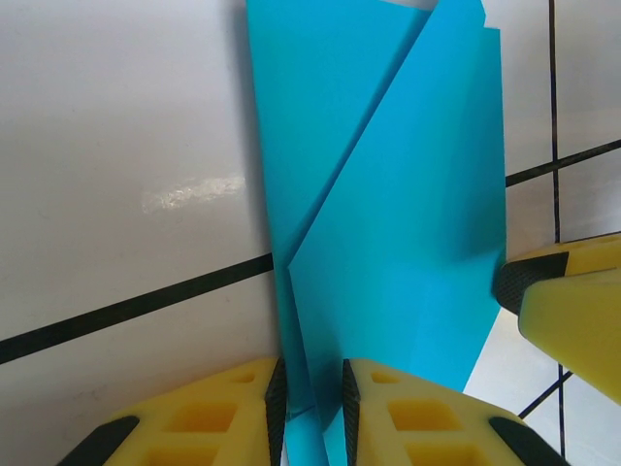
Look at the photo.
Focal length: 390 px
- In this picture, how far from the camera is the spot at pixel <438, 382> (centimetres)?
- around 12.6 cm
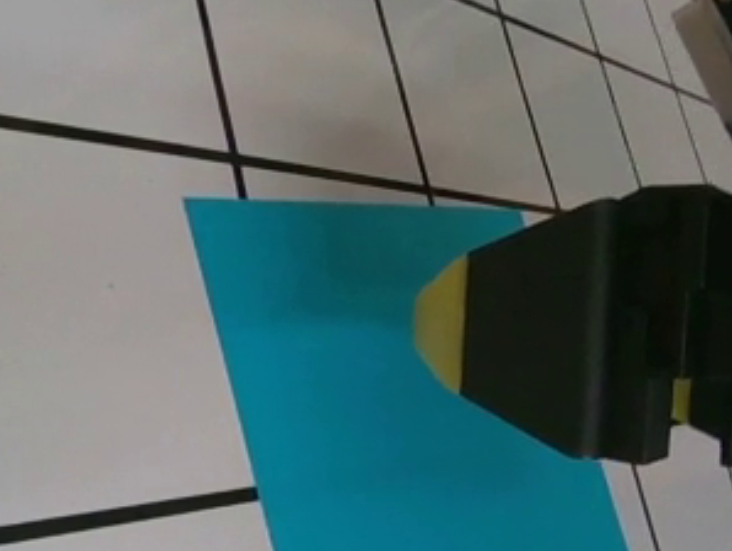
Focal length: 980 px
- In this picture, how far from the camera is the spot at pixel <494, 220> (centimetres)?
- around 40.4 cm
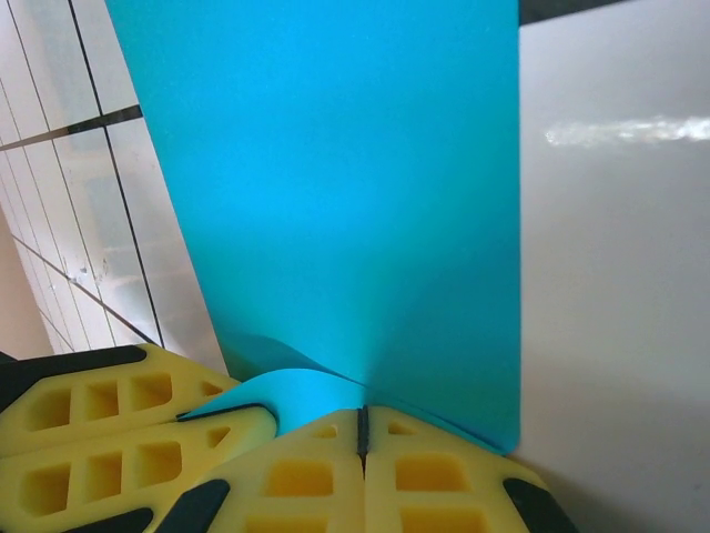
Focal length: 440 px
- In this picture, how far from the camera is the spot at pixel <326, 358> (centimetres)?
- around 10.2 cm
